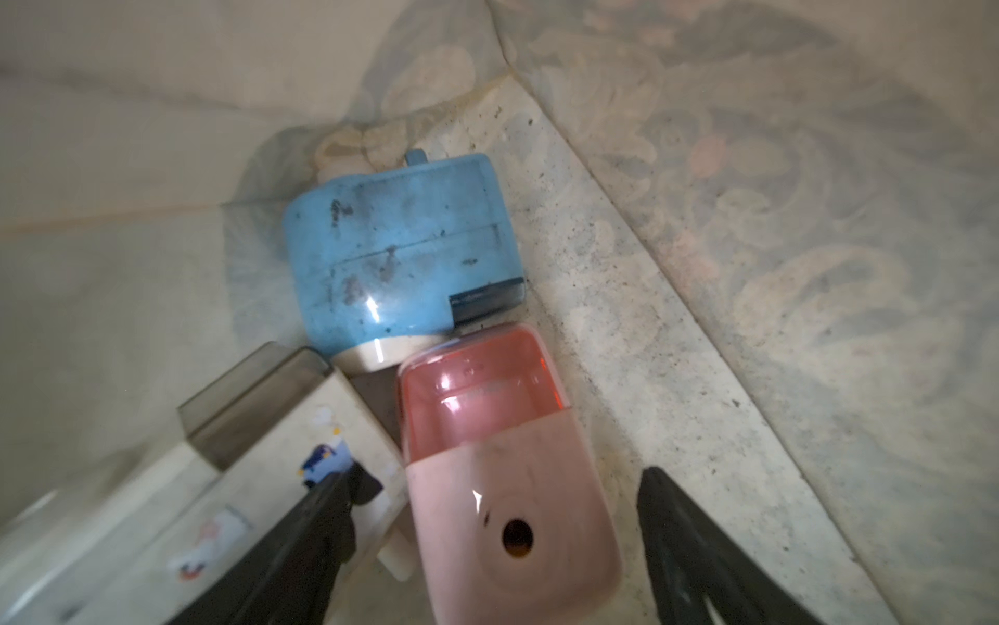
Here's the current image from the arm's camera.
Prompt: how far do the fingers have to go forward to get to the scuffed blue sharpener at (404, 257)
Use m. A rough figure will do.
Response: About 0.05 meters

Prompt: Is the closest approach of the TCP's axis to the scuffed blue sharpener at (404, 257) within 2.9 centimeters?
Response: No

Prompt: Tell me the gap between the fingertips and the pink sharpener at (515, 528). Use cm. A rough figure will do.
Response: About 1 centimeter

